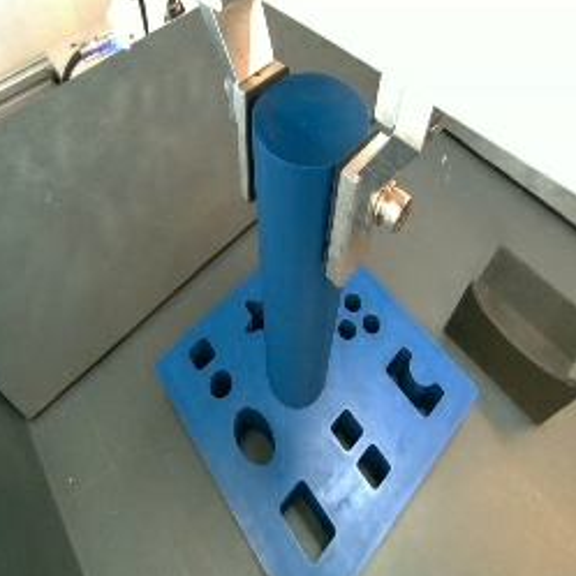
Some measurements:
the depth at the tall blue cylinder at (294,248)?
Around 14 cm

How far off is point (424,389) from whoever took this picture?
Around 35 cm

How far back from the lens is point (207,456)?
Around 32 cm

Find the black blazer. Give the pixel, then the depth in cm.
Not found

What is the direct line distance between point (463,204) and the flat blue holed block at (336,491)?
Around 37 cm

